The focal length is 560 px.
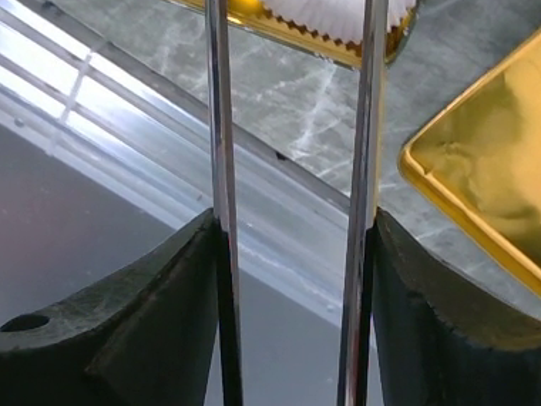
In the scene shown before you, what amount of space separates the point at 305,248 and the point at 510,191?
0.137 meters

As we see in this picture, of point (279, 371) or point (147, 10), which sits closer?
point (147, 10)

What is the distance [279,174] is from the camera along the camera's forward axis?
0.346 meters

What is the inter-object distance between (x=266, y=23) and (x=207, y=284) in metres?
0.159

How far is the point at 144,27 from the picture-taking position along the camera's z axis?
0.306 meters

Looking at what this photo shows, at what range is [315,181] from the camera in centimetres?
34.3

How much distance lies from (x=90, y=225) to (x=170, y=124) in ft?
0.377

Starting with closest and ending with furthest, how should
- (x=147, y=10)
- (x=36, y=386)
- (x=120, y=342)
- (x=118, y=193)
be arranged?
(x=36, y=386)
(x=120, y=342)
(x=147, y=10)
(x=118, y=193)

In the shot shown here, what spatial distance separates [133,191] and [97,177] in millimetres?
25

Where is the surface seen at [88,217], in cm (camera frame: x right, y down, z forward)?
(-12.7, 0.9, 40.6)

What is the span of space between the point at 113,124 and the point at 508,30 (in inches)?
9.27

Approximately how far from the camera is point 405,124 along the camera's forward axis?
30.3 centimetres

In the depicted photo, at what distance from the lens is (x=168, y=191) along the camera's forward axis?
0.375 metres

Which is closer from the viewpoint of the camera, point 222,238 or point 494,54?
point 222,238

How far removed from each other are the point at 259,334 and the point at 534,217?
0.729ft

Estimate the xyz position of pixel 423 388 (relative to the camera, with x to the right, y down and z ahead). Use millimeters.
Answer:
(19, 23, 71)

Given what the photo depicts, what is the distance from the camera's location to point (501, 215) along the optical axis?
323mm

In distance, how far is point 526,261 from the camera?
33.9 centimetres

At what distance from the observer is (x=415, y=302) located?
0.085 meters

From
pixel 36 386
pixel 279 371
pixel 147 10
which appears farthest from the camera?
pixel 279 371

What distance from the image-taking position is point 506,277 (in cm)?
35.4

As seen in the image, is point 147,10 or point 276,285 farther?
point 276,285

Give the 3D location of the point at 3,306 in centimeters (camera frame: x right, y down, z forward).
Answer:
(-22.4, 8.6, 49.8)
